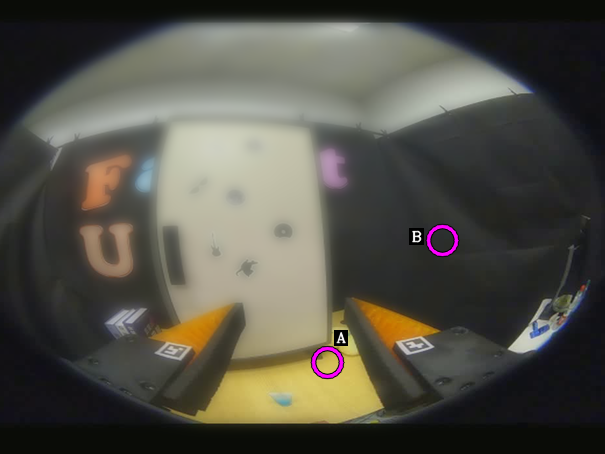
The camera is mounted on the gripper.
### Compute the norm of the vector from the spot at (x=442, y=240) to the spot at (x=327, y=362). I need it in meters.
Straight-line distance, the spot at (x=442, y=240) to the spot at (x=327, y=362): 0.835m.

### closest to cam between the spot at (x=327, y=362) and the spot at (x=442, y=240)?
The spot at (x=327, y=362) and the spot at (x=442, y=240) differ in depth, and the closer of them is the spot at (x=327, y=362).

